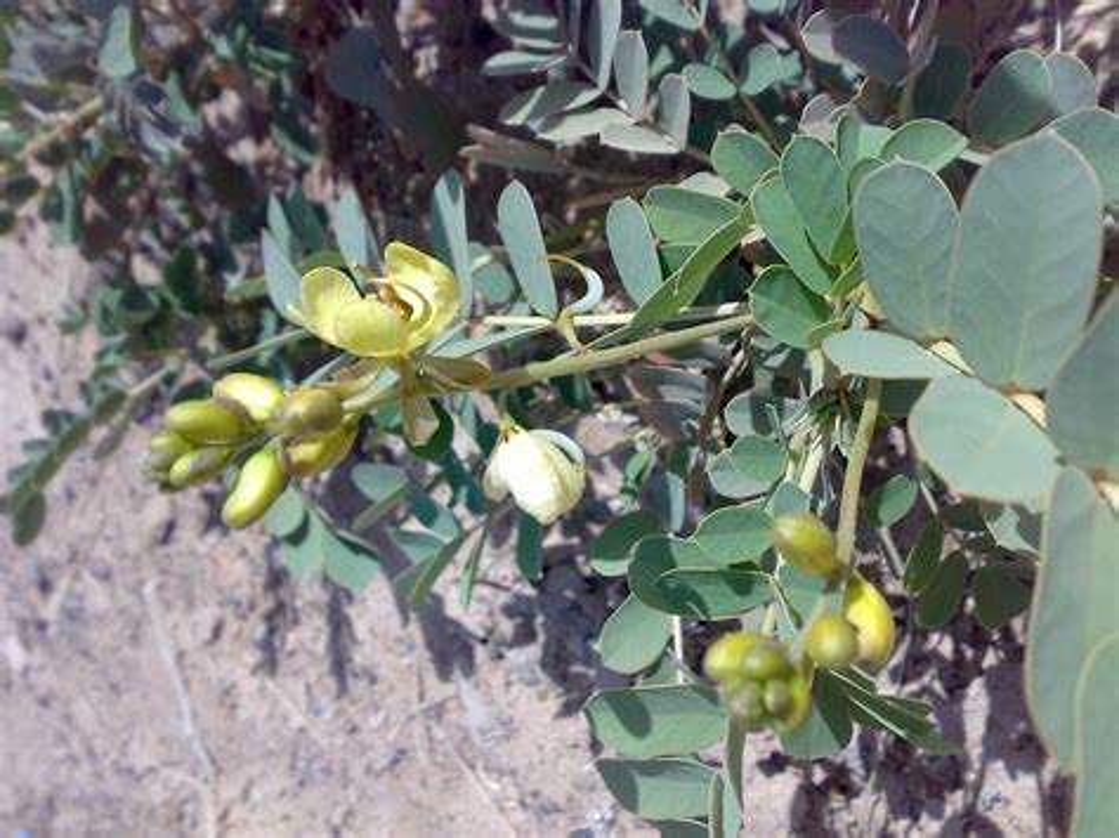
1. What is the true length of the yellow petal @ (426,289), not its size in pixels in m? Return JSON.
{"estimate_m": 0.013}
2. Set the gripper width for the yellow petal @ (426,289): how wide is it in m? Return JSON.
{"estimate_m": 0.007}
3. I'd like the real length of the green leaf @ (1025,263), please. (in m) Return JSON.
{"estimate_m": 0.028}
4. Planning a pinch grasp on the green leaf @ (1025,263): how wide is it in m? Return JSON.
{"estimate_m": 0.016}
